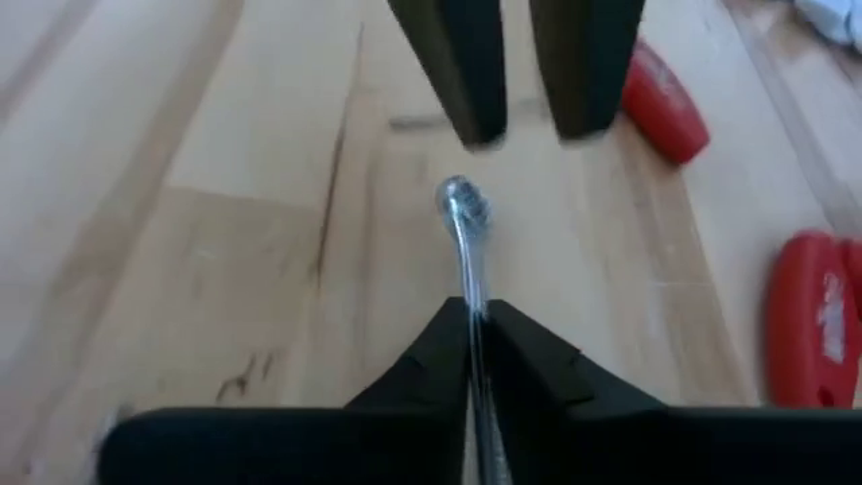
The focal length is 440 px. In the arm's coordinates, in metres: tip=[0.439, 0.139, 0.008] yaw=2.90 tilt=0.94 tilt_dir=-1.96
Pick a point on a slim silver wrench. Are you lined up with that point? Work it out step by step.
Slim silver wrench: at (463, 221)
Going straight down, the gripper lands at: (466, 336)
Gap right in the image: about -0.001 m
Gap up in the image: about 0.035 m
Image right, in the arm's axes = (cos(yaw), sin(yaw)) = (cos(2.90), sin(2.90)) = (-0.971, 0.239)
Image up, in the arm's axes = (-sin(yaw), cos(yaw)) = (-0.239, -0.971)
Move = gap right * image right + gap up * image up = -0.001 * (-0.971, 0.239) + 0.035 * (-0.239, -0.971) = (-0.007, -0.034) m
Target = tip + move = (0.439, 0.139) + (-0.007, -0.034) = (0.432, 0.105) m
Length of the move = sqrt((-0.007)^2 + (-0.034)^2) = 0.035 m
Lined up (within 0.02 m)? 0.035 >= 0.02, so no
